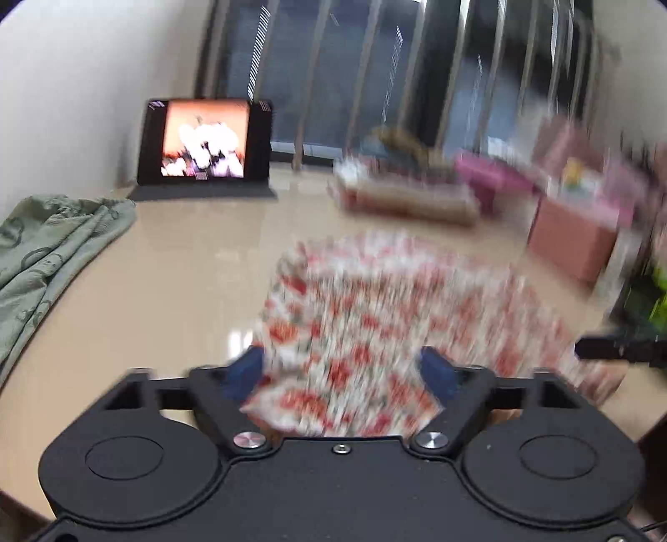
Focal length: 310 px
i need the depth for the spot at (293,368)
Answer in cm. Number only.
20.2

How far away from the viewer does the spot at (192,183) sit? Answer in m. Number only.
0.558

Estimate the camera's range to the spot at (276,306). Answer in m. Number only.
0.261

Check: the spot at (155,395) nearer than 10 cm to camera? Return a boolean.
True

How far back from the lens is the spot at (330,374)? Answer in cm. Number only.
20.2

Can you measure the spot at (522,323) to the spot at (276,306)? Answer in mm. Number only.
264

